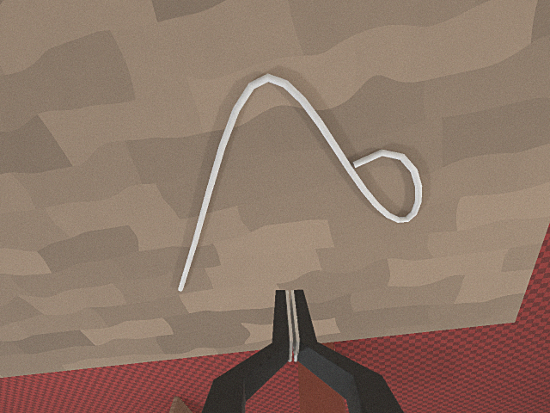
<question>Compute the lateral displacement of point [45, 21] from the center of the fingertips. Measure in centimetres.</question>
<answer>left by 11.7 centimeters</answer>
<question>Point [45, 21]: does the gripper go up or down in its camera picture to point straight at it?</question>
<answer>up</answer>
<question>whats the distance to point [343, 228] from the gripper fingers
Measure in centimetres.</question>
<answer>9.5 centimeters</answer>
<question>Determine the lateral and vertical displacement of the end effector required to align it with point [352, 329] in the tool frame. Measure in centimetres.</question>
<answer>right by 7.1 centimeters, down by 14.0 centimeters</answer>
